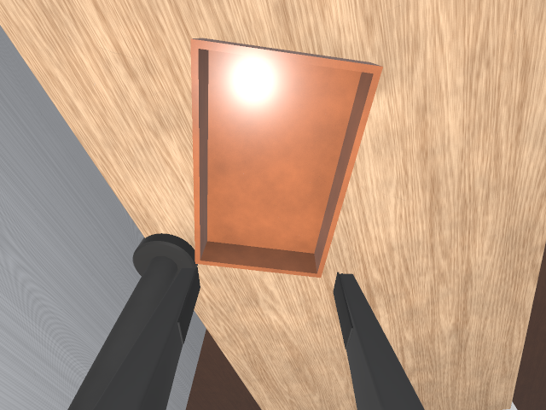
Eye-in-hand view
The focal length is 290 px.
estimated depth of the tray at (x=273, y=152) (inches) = 13
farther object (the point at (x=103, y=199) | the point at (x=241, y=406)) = point at (x=241, y=406)
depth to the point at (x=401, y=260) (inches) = 16
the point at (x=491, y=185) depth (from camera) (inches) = 14
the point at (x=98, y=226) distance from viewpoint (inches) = 28
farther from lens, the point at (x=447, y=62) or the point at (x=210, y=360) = point at (x=210, y=360)
